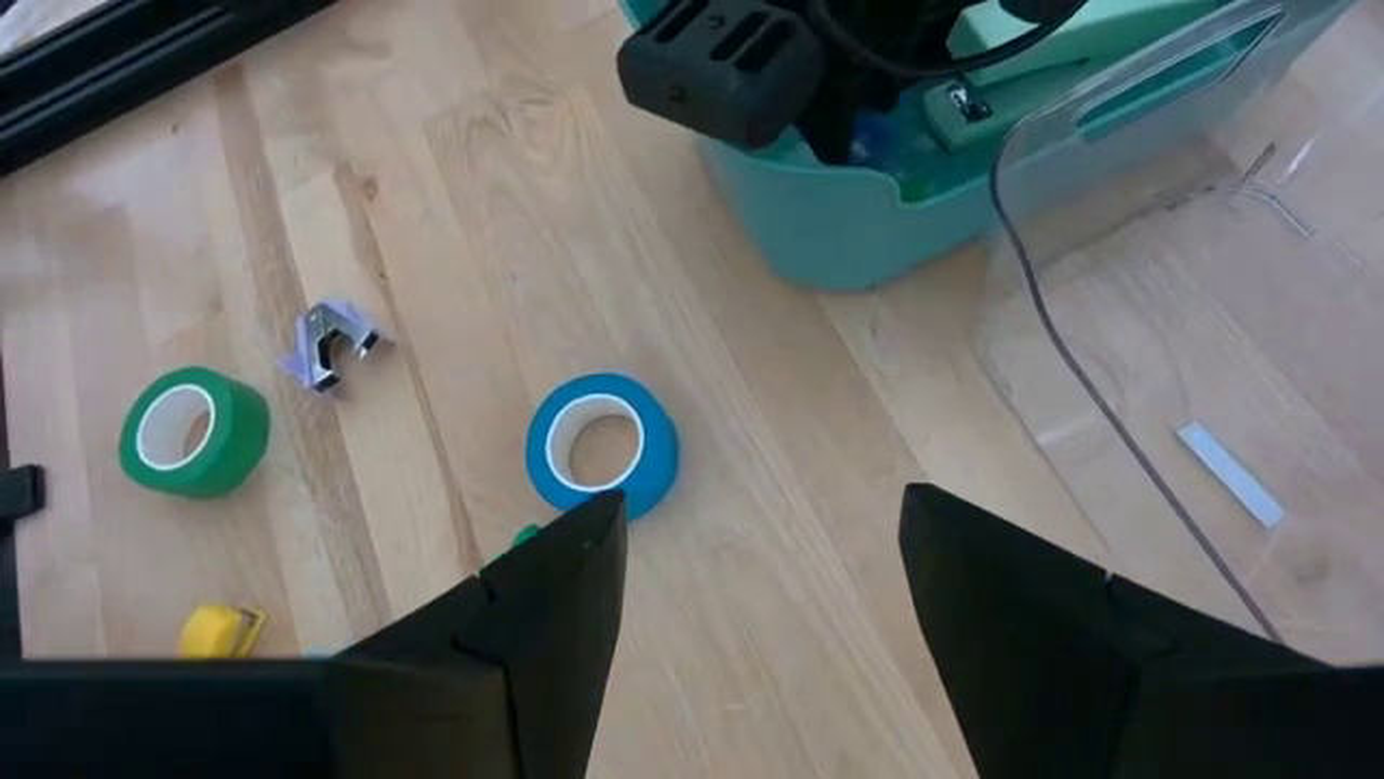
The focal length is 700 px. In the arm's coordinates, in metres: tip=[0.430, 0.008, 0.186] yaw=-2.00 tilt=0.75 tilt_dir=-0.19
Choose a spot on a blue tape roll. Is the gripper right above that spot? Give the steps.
Blue tape roll: at (597, 397)
Where the gripper would land: (824, 606)
Error right in the picture ≈ -0.089 m
Error up in the picture ≈ 0.085 m
Picture right, in the arm's axes = (cos(yaw), sin(yaw)) = (cos(-2.00), sin(-2.00)) = (-0.416, -0.909)
Picture up, in the arm's axes = (-sin(yaw), cos(yaw)) = (0.909, -0.416)
Move = error right × picture right + error up × picture up = -0.089 × (-0.416, -0.909) + 0.085 × (0.909, -0.416) = (0.114, 0.046) m
New position = tip + move = (0.430, 0.008) + (0.114, 0.046) = (0.544, 0.054) m
Distance to move = √(0.114² + 0.046²) = 0.123 m
Lined up (within 0.02 m)? 0.123 ≥ 0.02, so no
